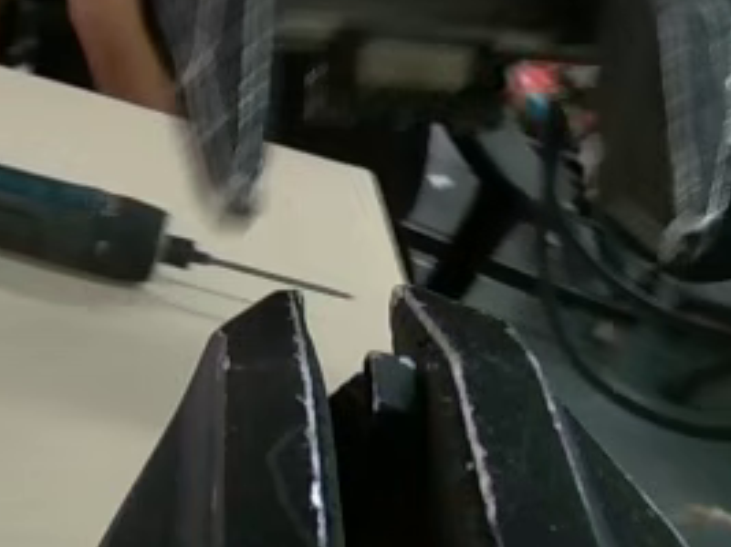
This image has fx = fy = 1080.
Does the camera see point (214, 118) from a shorter distance than point (422, 395)? Yes or no?
No.
Estimate how far from the lens point (491, 42) is.
17.7 cm.
Estimate the distance that separates point (491, 42) and point (422, 395).
10.8 cm.
I'm trying to figure out if point (642, 28) or point (392, 88) is closer to the camera. Which?
Point (642, 28).
